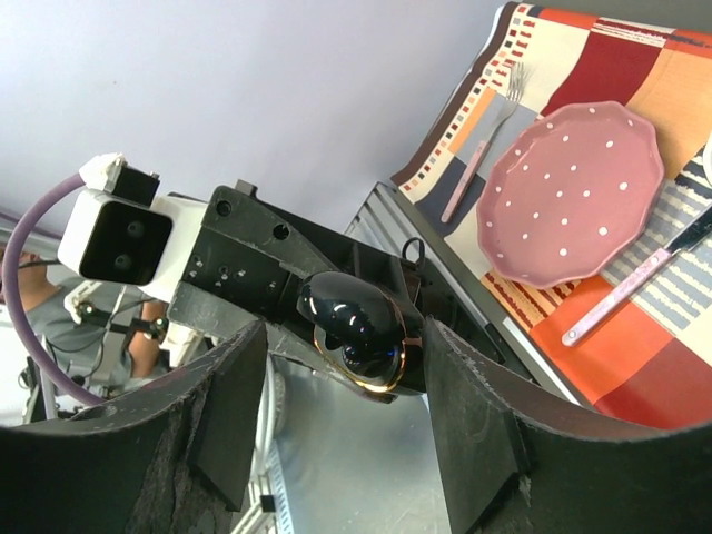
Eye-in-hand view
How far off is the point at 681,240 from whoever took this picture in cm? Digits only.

35.1

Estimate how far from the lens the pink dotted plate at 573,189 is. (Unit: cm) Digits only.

43.7

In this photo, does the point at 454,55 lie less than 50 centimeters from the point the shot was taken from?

Nope

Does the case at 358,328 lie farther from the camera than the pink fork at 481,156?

Nope

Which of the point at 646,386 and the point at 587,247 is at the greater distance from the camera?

point at 587,247

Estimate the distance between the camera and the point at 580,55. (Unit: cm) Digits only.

47.9

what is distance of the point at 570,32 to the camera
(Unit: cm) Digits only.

49.5

